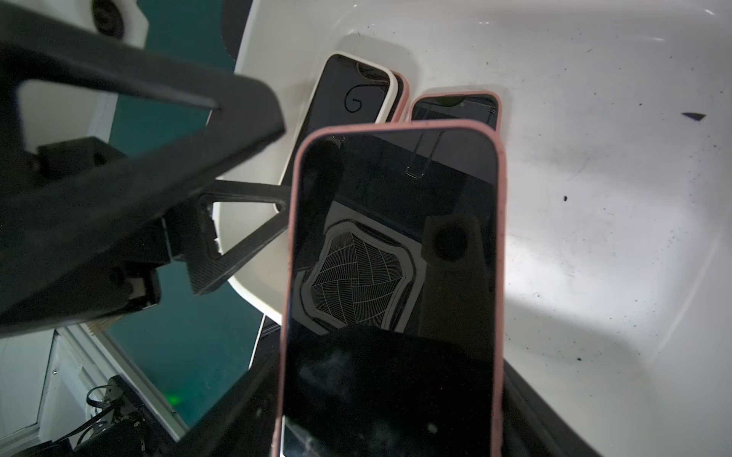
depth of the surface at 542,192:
20 centimeters.
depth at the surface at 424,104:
23 centimeters.
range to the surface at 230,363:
33 centimeters.
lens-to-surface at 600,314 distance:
18 centimeters.
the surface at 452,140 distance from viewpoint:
8 centimeters.
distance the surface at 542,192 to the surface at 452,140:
16 centimeters.
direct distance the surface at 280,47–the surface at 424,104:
13 centimeters.
